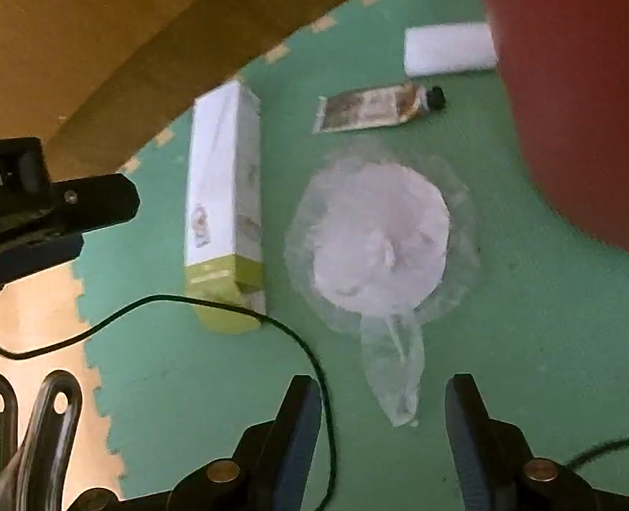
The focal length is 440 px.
Please estimate how far the point at (348, 421) lies from the point at (229, 353). I need it in metres.
about 0.122 meters
I want to know how far the point at (324, 218) is from the point at (498, 510). I need it in metres.
about 0.299 meters
Estimate the distance from the camera to the point at (157, 323). I need it in metres.
about 0.423 meters
Quick sanity check: the point at (324, 218) more than 0.2 meters out from the camera? (yes/no)
yes
Along the viewing direction, how far away is the point at (229, 353) (metres)?
about 0.371 meters
Seen from the camera, which is farther off, the point at (520, 356) or the point at (300, 284)?
the point at (300, 284)
Give me the range from the camera to the point at (498, 510). I need it in metres.
about 0.064 meters
Please report the distance between the lens and the point at (348, 421). I need it in metres.
about 0.307 meters
